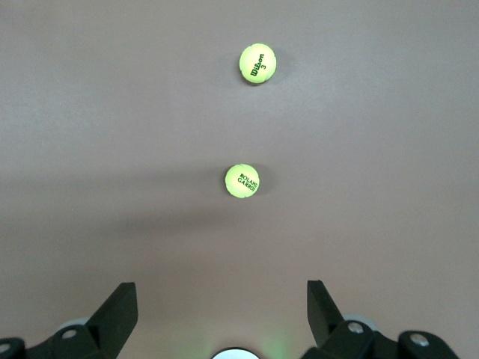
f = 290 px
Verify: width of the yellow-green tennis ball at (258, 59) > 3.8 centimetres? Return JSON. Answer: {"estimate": true}
